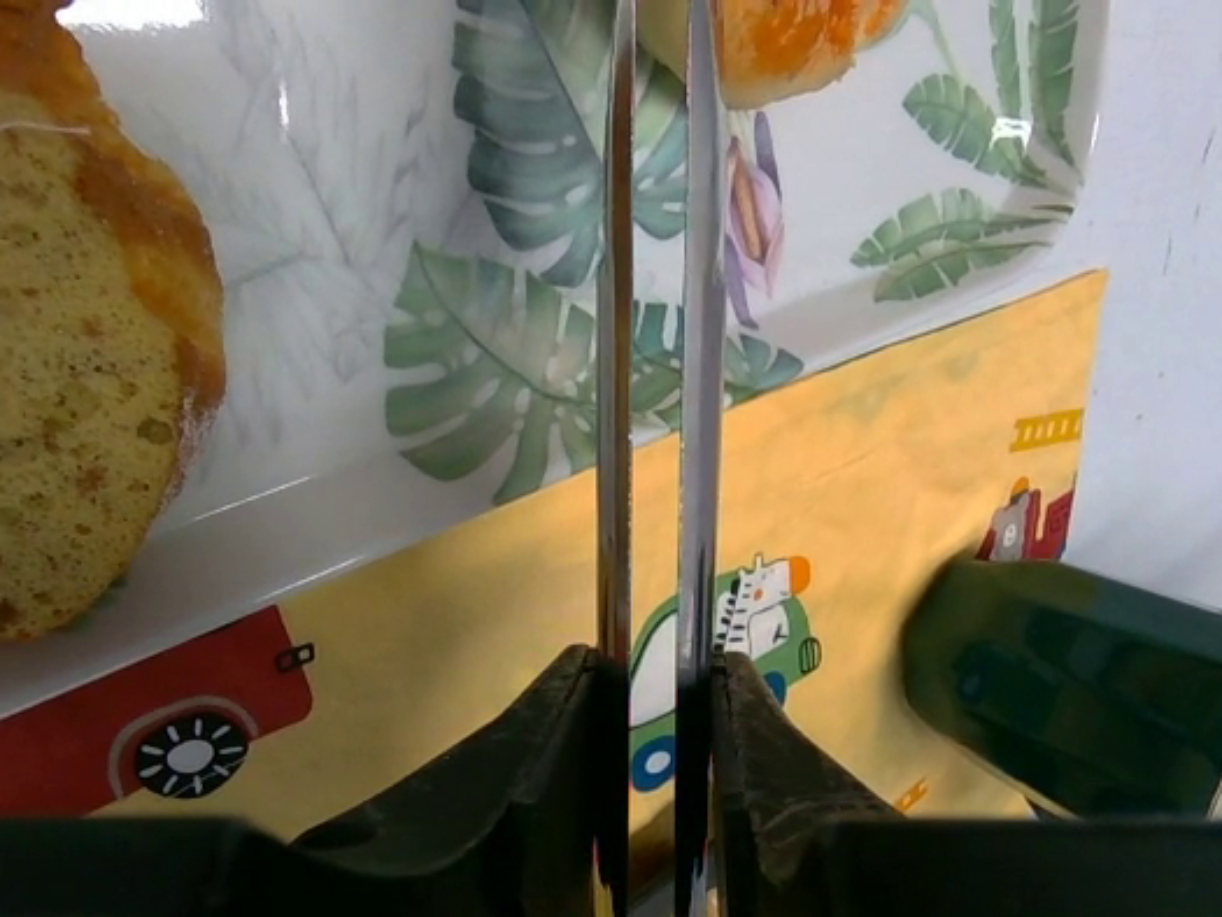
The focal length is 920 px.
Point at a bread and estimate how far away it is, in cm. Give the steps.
Position in the image: (94, 373)
Opposite edges: (93, 80), (93, 601)
Span in the image = 601 - 80 = 521 px
True span ≈ 6.7 cm
Depth = focal length * true span / span in the image = 920 * 6.7 / 521 = 11.8 cm
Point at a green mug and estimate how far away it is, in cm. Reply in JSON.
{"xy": [1109, 697], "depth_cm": 26.4}
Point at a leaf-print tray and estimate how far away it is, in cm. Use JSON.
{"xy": [389, 161], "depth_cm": 15.0}
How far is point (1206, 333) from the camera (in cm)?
42.1
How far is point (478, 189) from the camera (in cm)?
16.2
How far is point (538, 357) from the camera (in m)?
0.183
